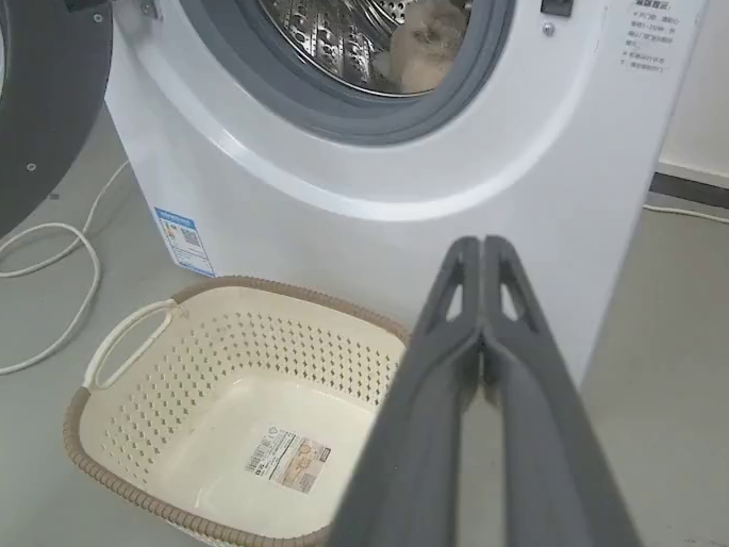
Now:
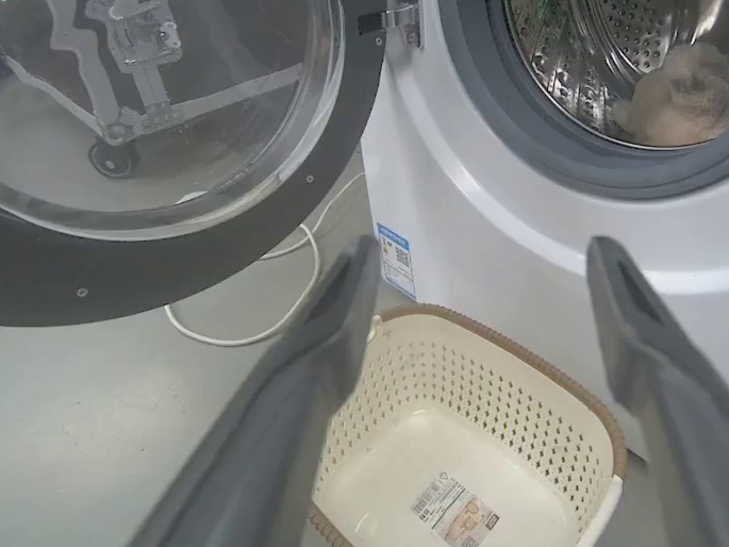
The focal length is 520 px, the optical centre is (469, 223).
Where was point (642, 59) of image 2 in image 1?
[398, 11]
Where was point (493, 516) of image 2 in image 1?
[325, 450]
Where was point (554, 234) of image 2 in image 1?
[327, 185]
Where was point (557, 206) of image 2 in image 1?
[328, 160]
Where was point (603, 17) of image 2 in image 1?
out of view
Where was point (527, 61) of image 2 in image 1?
[278, 22]
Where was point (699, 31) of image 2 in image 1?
out of view
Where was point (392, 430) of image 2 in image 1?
[213, 405]
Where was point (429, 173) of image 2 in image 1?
[197, 147]
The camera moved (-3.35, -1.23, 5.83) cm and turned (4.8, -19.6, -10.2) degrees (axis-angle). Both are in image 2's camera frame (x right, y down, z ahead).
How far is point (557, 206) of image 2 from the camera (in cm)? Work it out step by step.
Same point in image 1: (328, 160)
Lens distortion: small
Without the rotation = (328, 160) rotated by (-4.8, 19.6, 10.2) degrees = (518, 198)
Disparity in x = 518 - 557 = -39 px
Pixels from centre = 518 - 469 = 49 px
Depth = (focal length × move right - pixels from centre × move ahead) / disparity = (520 × (-3.35) - 49 × 5.83) / (-39) = (-1742 - 285.67) / (-39) = -2027.67 / (-39) = 52.0 cm
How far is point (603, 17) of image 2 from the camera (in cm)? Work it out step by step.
Same point in image 1: out of view, so can't triangulate
Estimated depth ≈ 74.8 cm
